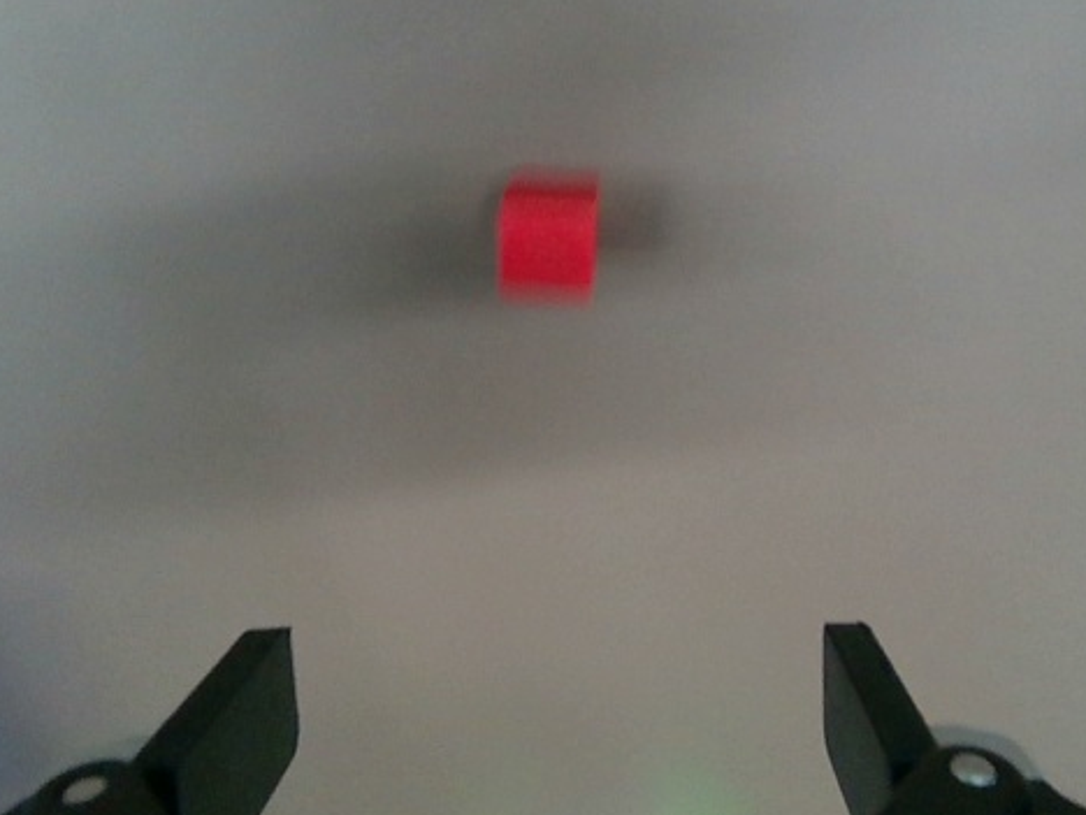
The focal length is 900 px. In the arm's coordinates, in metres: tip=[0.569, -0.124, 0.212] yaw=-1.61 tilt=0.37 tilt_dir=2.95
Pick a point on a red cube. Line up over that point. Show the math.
Red cube: pixel (548, 235)
Spot straight below the gripper: (618, 211)
Gap right in the picture ~ -0.023 m
Gap up in the picture ~ 0.005 m, ignoring height (the point only appears below the landing spot because of the viewpoint)
Picture right, in the arm's axes = (cos(yaw), sin(yaw)) = (cos(-1.61), sin(-1.61)) = (-0.039, -0.999)
Picture up, in the arm's axes = (-sin(yaw), cos(yaw)) = (0.999, -0.039)
Move = gap right * picture right + gap up * picture up = -0.023 * (-0.039, -0.999) + 0.005 * (0.999, -0.039) = (0.006, 0.023) m
Target = tip + move = (0.569, -0.124) + (0.006, 0.023) = (0.575, -0.101) m
Distance to move = sqrt(0.006**2 + 0.023**2) = 0.024 m
Lined up to begin with (within 0.02 m)? 0.024 >= 0.02, so no
